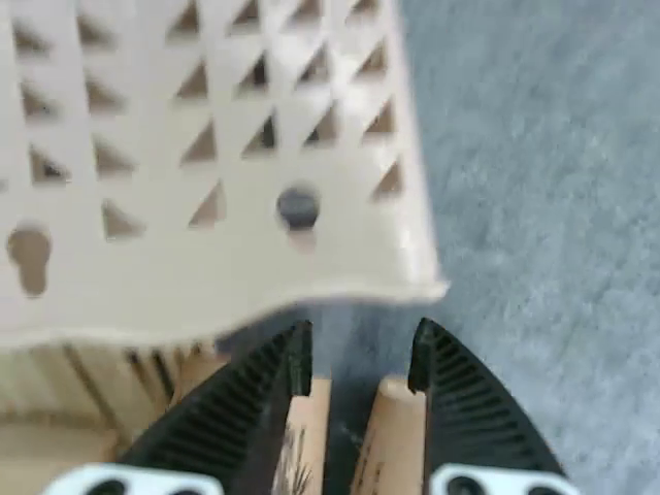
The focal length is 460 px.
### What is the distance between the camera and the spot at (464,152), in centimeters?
about 20.2 centimeters

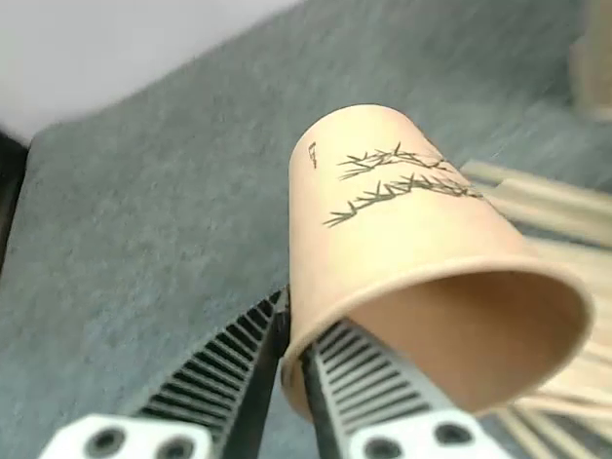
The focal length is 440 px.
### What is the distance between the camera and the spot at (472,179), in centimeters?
about 30.4 centimeters

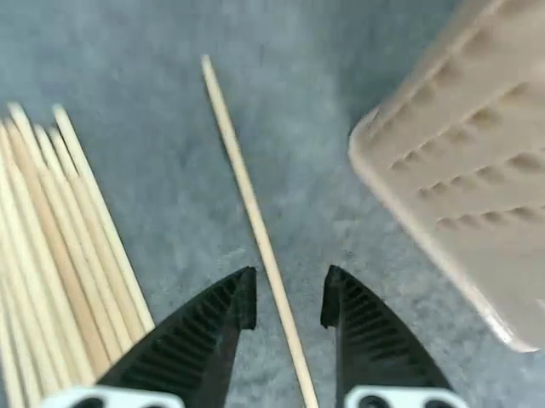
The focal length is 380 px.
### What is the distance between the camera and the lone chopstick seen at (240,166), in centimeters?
about 18.9 centimeters

